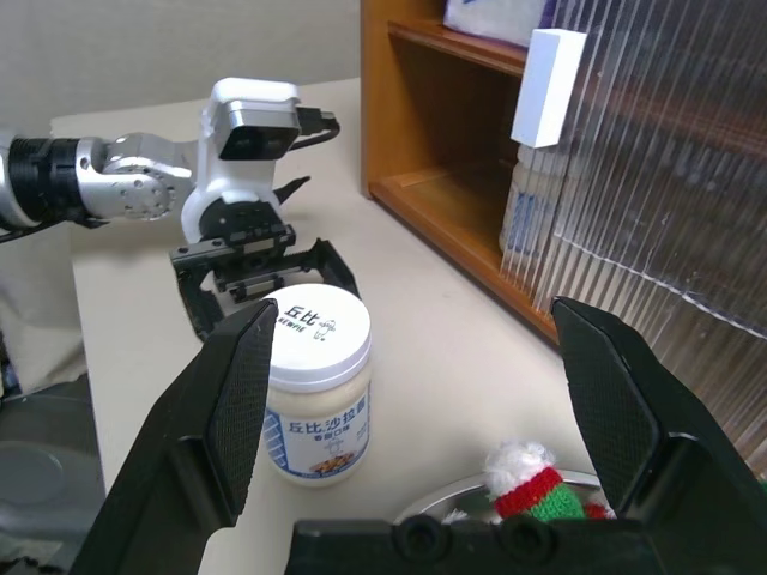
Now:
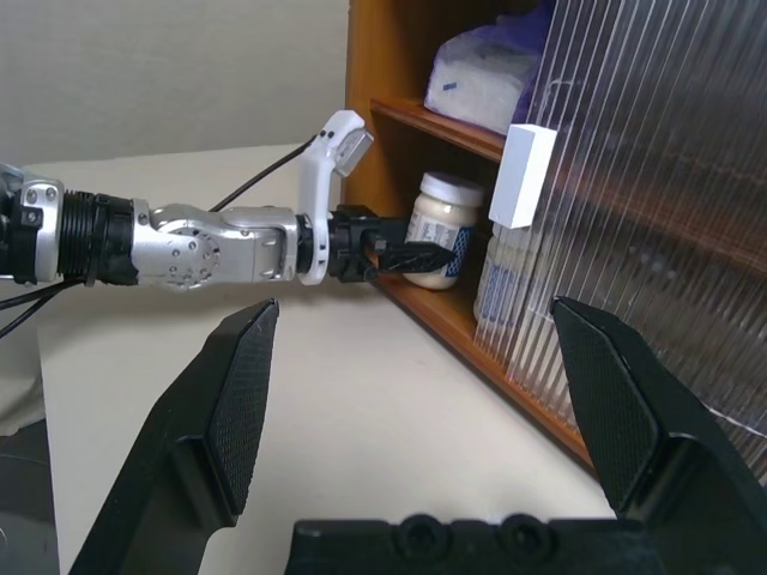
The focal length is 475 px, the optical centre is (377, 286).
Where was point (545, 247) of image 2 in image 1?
[573, 169]
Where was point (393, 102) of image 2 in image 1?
[411, 23]
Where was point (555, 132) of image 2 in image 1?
[584, 35]
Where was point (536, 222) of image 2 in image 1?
[563, 141]
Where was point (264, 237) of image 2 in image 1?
moved
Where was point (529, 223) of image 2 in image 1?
[555, 142]
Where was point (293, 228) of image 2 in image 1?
moved
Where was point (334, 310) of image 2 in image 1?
[358, 247]
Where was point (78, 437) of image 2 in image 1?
[115, 373]
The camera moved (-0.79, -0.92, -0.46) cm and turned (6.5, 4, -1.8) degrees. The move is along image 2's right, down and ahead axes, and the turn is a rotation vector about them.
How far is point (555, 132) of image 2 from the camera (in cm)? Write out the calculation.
Same point in image 1: (584, 35)
Lens distortion: small
With the camera's turn undone = (584, 35) rotated by (-6.5, -4, 1.8) degrees = (543, 111)
Parallax in y = 111 - 132 = -21 px
Pixels from centre = 111 - 286 = -175 px
Depth = (focal length × move down - pixels from centre × move ahead) / parallax = (475 × (-0.92) - (-175) × (-0.46)) / (-21) = (-437 - 80.5) / (-21) = -517.5 / (-21) = 24.6 cm
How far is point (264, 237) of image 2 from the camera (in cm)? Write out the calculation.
Same point in image 1: it moved, so can't triangulate
Estimated depth ≈ 32.5 cm
